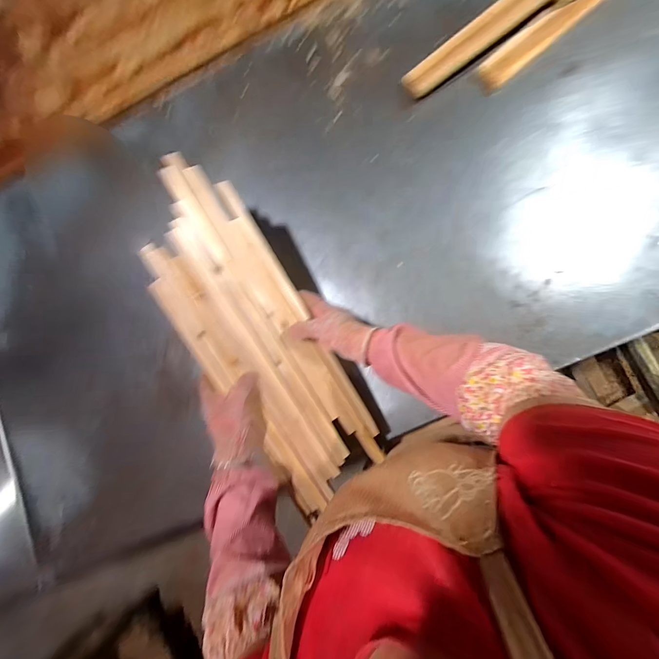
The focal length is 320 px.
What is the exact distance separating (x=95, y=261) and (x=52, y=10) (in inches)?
23.23

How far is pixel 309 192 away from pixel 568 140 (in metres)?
0.53

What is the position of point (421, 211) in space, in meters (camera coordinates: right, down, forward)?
(0.194, -0.247, 0.661)

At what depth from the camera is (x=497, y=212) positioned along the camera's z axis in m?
0.64

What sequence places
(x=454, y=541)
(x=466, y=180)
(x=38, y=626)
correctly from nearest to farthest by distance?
(x=454, y=541)
(x=466, y=180)
(x=38, y=626)

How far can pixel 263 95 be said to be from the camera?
28.11 inches

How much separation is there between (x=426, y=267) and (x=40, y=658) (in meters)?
1.80

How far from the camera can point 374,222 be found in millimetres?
669

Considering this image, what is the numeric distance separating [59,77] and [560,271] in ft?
3.82

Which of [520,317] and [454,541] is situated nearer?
[454,541]

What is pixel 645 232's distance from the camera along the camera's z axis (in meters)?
0.59

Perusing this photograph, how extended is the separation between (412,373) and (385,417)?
238 mm

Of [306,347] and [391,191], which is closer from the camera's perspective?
[306,347]

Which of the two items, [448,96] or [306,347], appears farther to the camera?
[448,96]

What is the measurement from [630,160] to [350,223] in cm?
53.8

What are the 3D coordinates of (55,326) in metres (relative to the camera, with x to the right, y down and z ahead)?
(-0.642, -0.006, 0.739)

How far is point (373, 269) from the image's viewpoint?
0.66m

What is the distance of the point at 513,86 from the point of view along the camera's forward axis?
0.64 metres

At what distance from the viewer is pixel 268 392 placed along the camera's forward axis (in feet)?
1.71

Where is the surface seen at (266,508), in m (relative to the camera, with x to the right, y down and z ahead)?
(-0.090, 0.257, 0.454)

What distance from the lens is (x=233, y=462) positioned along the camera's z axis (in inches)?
17.84

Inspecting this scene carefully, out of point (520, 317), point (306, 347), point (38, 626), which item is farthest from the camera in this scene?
point (38, 626)

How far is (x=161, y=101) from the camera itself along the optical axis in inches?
28.68
